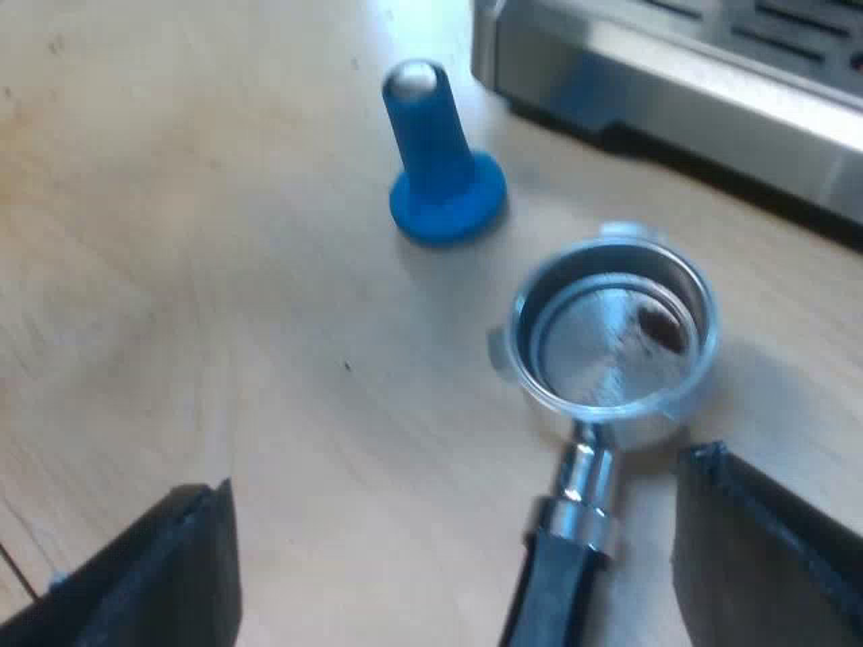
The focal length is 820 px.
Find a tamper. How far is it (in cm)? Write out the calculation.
Position in the image: (438, 155)
Edge pixels: (438, 64), (451, 244)
Apparent size = √((451 − 438)² + (244 − 64)²) = 180 px
Actual size ≈ 7.0 cm
Depth = focal length × actual size ÷ apparent size = 820 × 7.0 ÷ 180 = 31.9 cm
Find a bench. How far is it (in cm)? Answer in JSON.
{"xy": [202, 270], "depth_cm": 37.2}
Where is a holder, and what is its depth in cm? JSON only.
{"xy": [612, 337], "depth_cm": 25.1}
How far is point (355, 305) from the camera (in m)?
0.341
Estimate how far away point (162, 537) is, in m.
0.089
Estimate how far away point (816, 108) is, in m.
0.274
